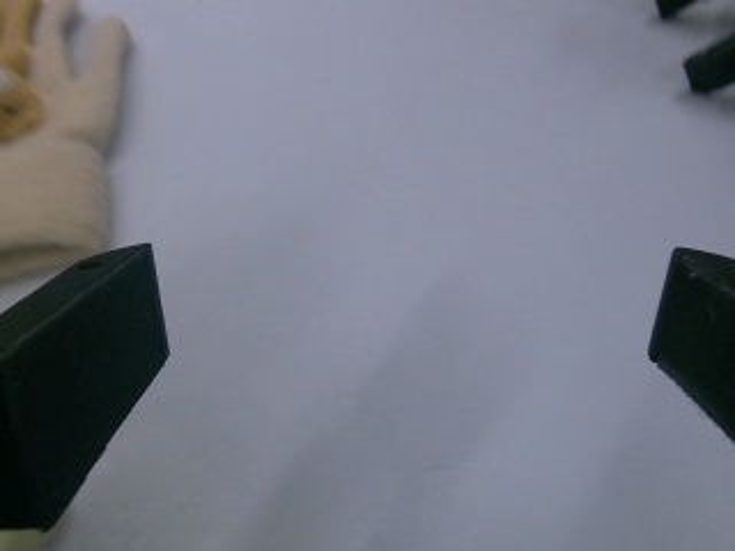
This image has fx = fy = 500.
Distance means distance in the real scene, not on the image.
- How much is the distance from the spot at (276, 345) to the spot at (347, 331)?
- 2.5 centimetres
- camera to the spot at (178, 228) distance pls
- 20.0 centimetres
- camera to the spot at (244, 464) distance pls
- 15.2 centimetres
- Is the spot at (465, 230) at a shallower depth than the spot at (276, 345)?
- nope
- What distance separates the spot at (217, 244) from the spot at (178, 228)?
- 1.8 centimetres
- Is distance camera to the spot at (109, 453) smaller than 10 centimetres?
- nope
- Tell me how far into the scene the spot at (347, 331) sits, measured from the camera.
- 17.7 centimetres
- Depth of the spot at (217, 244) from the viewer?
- 19.6 centimetres
